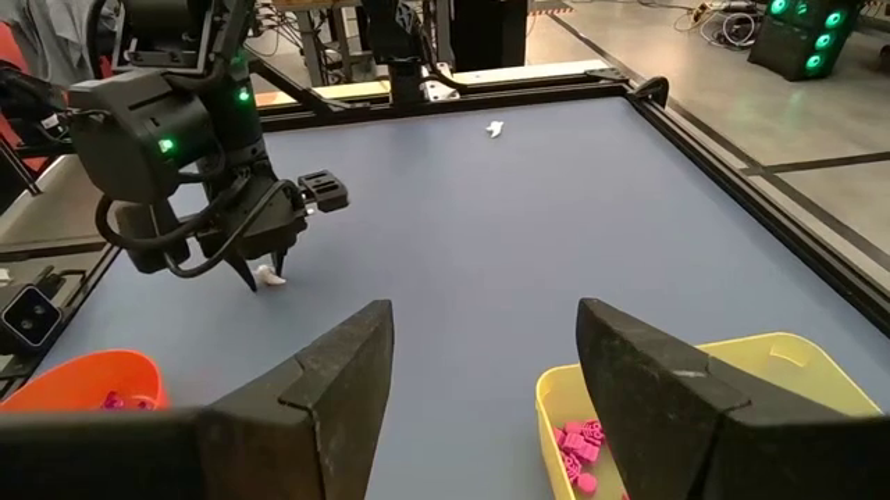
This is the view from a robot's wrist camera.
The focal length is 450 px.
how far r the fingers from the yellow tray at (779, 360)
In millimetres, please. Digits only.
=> 298
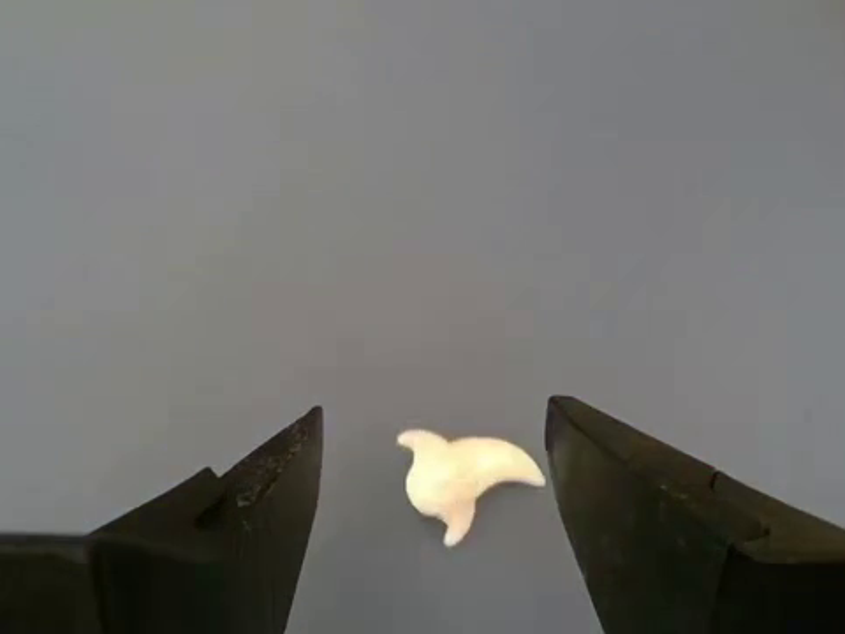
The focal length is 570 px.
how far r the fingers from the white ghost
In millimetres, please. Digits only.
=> 25
